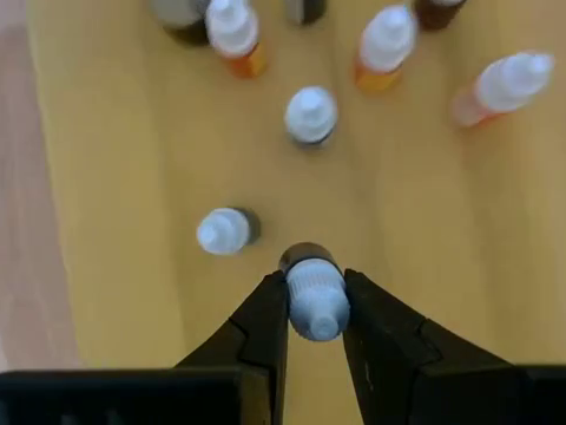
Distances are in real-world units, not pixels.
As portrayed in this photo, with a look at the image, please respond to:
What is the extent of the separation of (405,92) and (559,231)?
88 mm

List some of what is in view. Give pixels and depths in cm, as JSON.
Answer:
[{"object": "tiny food coloring bottle", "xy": [314, 293], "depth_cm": 8.7}, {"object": "white cap", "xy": [309, 115], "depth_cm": 13.2}]

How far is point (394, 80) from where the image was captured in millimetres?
161

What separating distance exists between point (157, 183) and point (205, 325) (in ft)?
0.232

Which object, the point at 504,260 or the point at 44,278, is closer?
the point at 504,260

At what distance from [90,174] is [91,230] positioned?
0.028 m

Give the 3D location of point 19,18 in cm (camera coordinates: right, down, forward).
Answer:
(-13.0, -9.5, 18.3)

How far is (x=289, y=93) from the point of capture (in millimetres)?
172

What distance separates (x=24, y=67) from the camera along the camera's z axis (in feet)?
0.604

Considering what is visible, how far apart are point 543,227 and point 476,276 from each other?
0.034 meters

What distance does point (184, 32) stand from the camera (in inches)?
6.16

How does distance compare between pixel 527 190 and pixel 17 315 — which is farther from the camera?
pixel 17 315

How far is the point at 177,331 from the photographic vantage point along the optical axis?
0.180 m

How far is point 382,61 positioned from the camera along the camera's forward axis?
5.39 inches

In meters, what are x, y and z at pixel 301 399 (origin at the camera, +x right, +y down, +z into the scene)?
(0.008, 0.087, 0.176)

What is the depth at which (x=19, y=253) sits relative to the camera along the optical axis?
188 mm

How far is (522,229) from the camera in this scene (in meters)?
0.165
